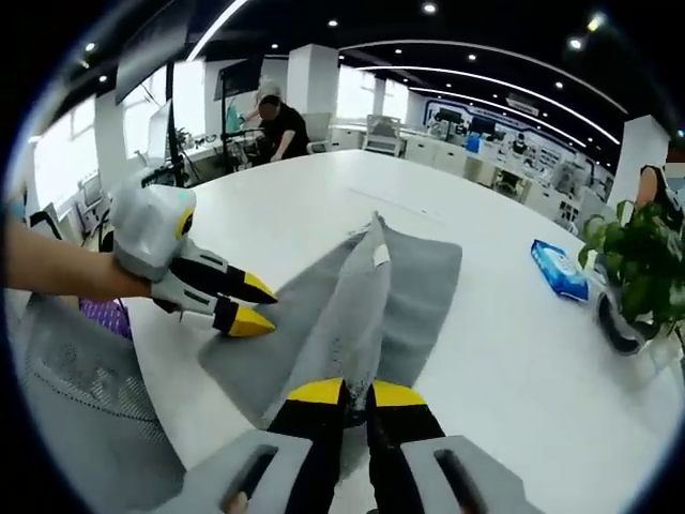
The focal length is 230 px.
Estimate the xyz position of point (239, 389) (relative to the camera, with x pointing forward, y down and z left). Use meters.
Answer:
(0.168, 0.103, 0.102)

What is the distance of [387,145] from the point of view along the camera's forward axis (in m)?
2.48

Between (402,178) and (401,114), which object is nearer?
(402,178)

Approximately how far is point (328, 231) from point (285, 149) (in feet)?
5.81

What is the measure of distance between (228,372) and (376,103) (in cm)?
654.9

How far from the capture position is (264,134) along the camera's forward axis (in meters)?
1.73

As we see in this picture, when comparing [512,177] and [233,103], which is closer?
[233,103]

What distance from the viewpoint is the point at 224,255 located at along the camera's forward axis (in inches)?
12.63

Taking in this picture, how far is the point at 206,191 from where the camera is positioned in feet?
1.87

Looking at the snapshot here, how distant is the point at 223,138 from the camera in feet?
4.58

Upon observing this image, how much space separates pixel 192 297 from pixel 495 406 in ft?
1.00

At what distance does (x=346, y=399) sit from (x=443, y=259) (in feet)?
0.86

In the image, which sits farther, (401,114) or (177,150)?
(401,114)

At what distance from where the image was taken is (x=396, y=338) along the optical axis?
0.21 metres

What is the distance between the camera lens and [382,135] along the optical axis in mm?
2425

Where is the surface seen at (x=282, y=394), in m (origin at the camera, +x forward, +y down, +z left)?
(0.164, 0.100, 0.059)

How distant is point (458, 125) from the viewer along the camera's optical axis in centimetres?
426.3

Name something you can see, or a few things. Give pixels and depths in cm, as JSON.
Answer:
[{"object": "white label", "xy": [380, 255], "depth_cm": 15.5}]
